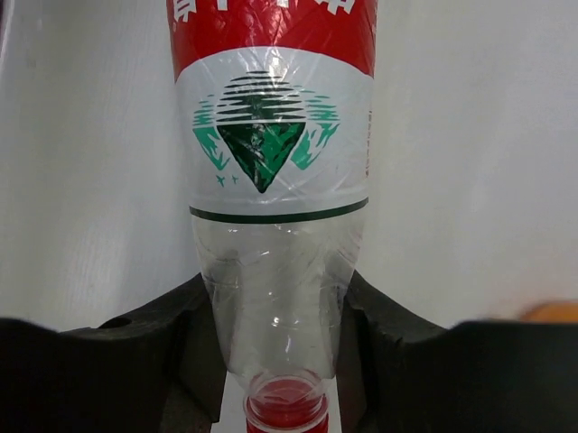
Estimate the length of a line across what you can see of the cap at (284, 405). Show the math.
Physical size ≈ 2.9 cm
Edge pixels: (245, 405), (328, 405)
Size in pixels = 328 - 245 = 83 px
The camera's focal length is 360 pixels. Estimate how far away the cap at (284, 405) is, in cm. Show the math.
Depth = focal length * physical size / size in pixels = 360 * 2.9 / 83 = 12.6 cm
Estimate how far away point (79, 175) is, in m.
0.199
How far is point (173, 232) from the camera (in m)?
0.209
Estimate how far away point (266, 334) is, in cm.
10.5
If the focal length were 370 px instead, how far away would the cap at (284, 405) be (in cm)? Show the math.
Depth = focal length * physical size / size in pixels = 370 * 2.9 / 83 = 12.9 cm
